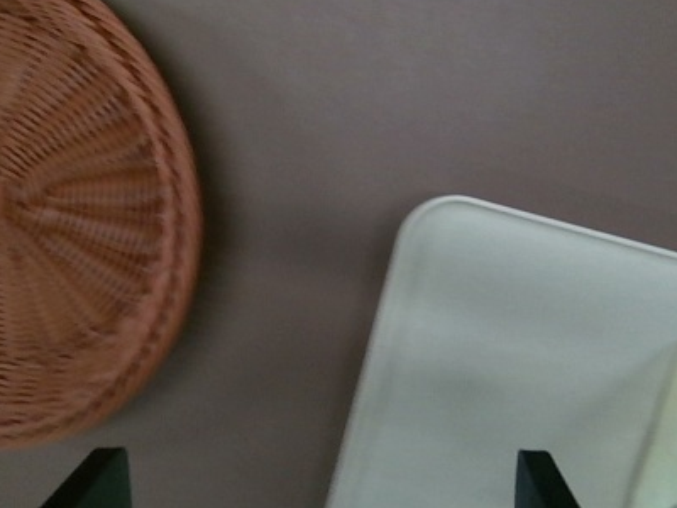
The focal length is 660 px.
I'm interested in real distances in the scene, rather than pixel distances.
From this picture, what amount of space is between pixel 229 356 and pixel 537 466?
0.314 m

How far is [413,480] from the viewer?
1.375 feet

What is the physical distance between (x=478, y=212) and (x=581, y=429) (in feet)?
0.491

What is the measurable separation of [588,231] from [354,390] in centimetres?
17.3

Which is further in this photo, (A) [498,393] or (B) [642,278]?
(A) [498,393]

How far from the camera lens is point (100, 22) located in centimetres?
33.8

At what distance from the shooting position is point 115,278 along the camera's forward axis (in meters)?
0.413

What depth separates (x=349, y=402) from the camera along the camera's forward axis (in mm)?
418

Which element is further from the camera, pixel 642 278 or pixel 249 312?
pixel 249 312

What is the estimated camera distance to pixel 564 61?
1.182ft

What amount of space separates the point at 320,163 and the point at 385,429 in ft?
0.561

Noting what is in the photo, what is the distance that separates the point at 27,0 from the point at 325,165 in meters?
0.186

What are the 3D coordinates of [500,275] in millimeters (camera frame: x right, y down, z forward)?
(96, 13, 386)

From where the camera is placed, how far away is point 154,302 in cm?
36.6

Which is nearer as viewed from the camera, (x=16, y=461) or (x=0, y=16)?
(x=0, y=16)

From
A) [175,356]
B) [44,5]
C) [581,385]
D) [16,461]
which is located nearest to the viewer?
[44,5]

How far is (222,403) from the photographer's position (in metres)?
0.432

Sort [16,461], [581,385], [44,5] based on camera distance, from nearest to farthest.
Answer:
[44,5], [581,385], [16,461]

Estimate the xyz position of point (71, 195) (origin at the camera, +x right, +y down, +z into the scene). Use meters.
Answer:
(-0.161, -0.036, 0.407)

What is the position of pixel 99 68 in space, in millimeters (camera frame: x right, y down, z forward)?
(-139, -108, 388)

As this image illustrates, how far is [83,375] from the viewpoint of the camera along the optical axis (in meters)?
0.411

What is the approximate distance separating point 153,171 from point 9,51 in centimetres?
11.1

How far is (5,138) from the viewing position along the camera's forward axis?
0.407m
